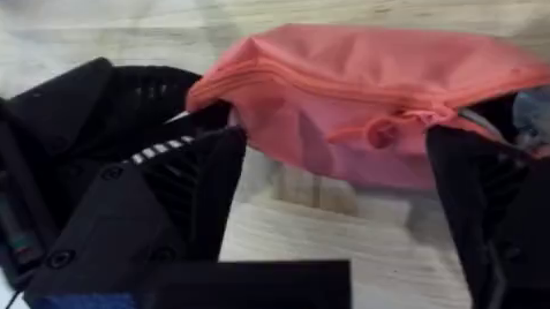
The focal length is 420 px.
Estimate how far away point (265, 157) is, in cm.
33.9
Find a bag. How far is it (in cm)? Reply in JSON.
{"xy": [376, 105], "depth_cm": 21.3}
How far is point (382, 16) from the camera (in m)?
0.291
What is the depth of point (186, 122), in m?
0.254
